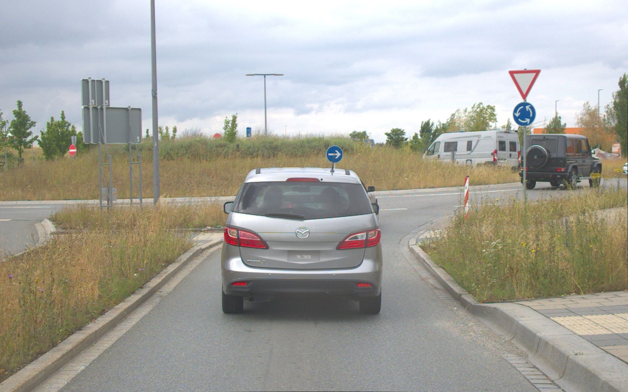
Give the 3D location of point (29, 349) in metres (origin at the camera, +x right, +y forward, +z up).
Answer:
(-2.20, 8.75, -1.22)

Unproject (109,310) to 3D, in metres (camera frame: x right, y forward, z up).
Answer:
(-2.09, 11.57, -1.21)

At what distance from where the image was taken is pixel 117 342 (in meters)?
10.4

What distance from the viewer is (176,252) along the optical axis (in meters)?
17.2

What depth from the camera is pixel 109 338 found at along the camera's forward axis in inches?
413

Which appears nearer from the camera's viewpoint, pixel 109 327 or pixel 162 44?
pixel 109 327

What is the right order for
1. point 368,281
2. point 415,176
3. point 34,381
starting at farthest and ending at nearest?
point 415,176 → point 368,281 → point 34,381

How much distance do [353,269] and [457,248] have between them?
21.3 ft

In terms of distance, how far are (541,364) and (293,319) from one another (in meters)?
3.29

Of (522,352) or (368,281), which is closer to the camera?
(522,352)

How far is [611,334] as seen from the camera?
935cm

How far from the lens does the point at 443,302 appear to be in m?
13.6

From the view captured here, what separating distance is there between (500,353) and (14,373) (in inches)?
162

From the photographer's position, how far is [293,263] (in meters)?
11.4

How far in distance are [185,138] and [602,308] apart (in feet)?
121

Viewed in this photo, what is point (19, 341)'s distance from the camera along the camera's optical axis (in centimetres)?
838

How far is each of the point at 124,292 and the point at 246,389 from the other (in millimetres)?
5041

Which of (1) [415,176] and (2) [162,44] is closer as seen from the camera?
(2) [162,44]

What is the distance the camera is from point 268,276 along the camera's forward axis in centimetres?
1139

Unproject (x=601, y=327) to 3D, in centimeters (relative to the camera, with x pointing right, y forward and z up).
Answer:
(252, 975, -117)

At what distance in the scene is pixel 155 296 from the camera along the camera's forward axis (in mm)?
13479

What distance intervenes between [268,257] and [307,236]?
46 centimetres

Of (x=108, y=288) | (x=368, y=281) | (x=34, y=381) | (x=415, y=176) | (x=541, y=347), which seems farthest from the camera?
(x=415, y=176)
